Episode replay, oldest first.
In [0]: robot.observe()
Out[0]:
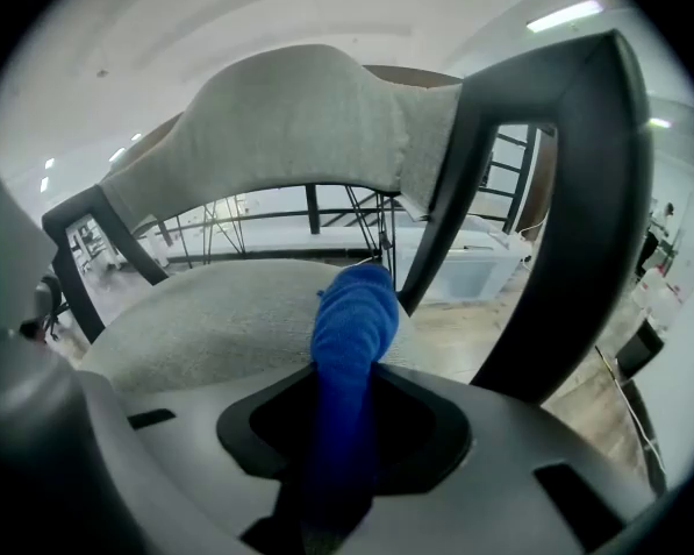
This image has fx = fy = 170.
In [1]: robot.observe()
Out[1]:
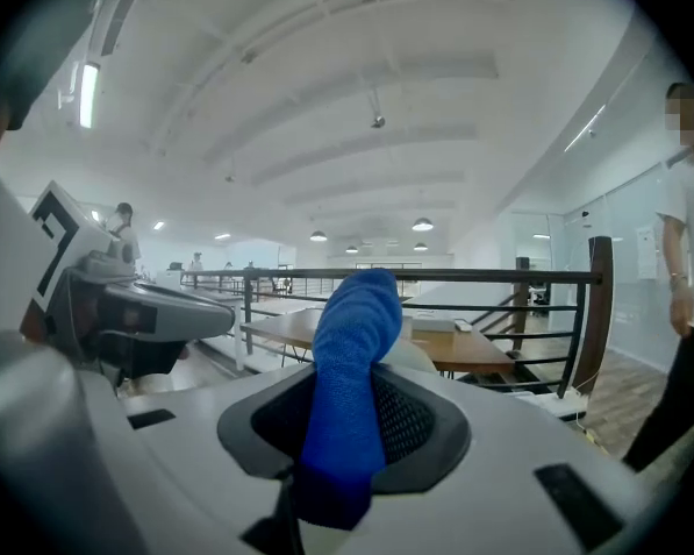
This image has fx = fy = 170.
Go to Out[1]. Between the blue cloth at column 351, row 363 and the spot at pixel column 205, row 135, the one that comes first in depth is the blue cloth at column 351, row 363.
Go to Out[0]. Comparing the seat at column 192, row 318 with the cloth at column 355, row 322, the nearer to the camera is the cloth.
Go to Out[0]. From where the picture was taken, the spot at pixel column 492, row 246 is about 0.737 meters away.
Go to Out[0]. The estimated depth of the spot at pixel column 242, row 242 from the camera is 1.074 meters.
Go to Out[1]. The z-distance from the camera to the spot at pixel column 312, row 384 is 0.086 meters.
